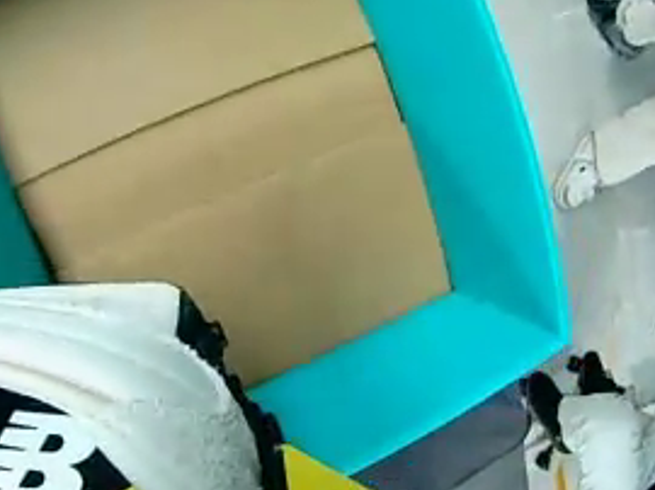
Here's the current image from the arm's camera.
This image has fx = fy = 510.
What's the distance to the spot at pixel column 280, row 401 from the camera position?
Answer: 0.350 meters
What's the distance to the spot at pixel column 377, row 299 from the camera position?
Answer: 0.401 meters
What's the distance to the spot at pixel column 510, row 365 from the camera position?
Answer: 0.297 meters
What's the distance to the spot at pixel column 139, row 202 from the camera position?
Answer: 0.331 meters
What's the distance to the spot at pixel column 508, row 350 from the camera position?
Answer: 0.311 meters
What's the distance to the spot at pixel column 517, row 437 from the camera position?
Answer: 0.492 meters
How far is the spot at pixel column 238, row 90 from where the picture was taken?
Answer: 0.342 meters
